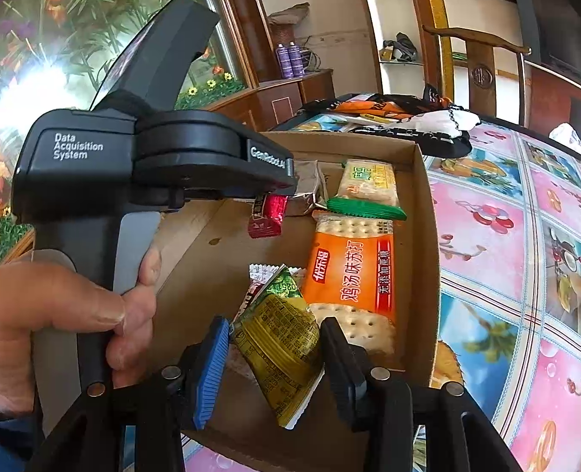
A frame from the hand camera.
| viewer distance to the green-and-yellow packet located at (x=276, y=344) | 0.105 metres |
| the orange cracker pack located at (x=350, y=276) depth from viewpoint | 0.148 metres |
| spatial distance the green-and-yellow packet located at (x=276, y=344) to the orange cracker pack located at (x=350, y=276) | 0.064 metres |
